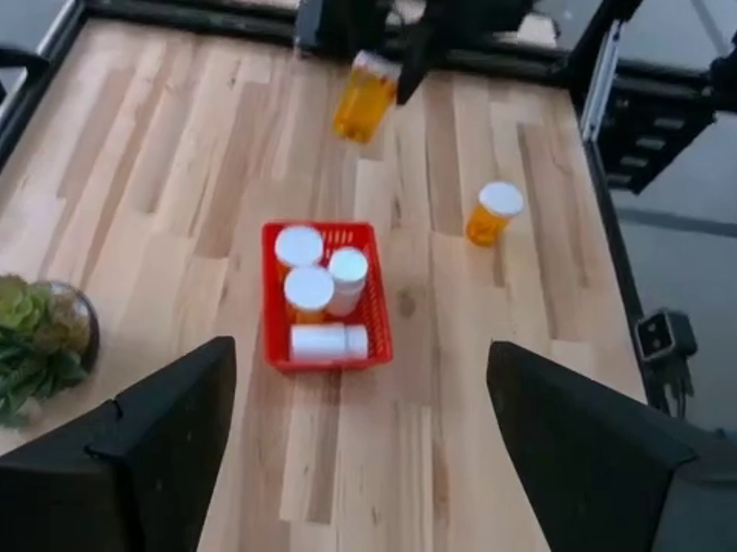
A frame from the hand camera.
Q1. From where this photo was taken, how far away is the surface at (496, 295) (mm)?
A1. around 569 millimetres

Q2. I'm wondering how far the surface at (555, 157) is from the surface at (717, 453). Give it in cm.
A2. around 70.2 centimetres

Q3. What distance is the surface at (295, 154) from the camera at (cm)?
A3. around 62.4 centimetres

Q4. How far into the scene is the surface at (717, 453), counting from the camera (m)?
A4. around 0.067 metres

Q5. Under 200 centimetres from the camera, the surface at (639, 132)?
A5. yes

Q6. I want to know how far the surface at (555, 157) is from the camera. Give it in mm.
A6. around 710 millimetres

